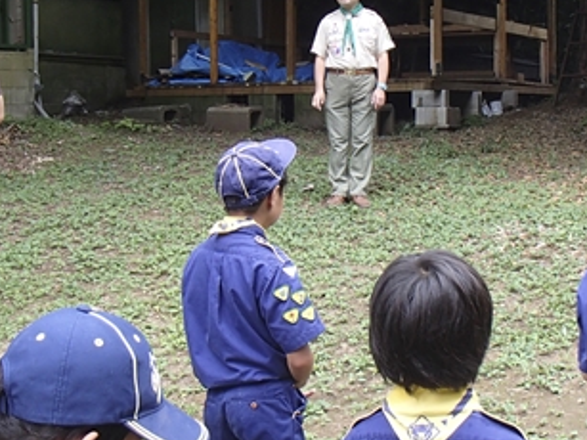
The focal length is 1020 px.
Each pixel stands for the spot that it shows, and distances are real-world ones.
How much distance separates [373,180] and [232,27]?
8365 millimetres

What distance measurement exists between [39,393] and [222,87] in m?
12.9

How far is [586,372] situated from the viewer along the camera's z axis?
2.68 m

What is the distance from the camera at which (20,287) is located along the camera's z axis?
22.1 feet

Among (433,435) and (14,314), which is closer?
(433,435)

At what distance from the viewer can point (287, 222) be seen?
7966 mm

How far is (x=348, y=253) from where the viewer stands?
699 cm

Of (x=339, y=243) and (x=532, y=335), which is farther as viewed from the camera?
(x=339, y=243)

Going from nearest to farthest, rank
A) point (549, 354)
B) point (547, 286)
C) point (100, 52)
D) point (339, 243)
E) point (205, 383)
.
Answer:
point (205, 383) → point (549, 354) → point (547, 286) → point (339, 243) → point (100, 52)

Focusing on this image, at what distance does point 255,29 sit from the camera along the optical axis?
1802cm

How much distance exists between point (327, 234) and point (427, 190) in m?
1.76

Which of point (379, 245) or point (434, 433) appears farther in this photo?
point (379, 245)

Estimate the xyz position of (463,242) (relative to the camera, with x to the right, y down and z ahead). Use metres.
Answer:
(1.19, 0.15, 7.09)

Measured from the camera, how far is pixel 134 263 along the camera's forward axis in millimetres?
7182

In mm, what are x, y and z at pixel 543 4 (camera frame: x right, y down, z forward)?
(4200, -3605, 16783)

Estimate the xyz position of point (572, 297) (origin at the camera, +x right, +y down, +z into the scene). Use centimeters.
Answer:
(162, 45, 587)

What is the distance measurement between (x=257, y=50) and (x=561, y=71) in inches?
185

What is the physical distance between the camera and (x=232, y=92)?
47.0ft

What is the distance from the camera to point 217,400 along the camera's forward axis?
2901 mm

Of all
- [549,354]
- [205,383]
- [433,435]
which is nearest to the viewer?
[433,435]

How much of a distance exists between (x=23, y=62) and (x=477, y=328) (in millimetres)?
13376

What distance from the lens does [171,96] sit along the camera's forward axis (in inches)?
596

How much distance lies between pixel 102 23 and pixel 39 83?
2324 mm
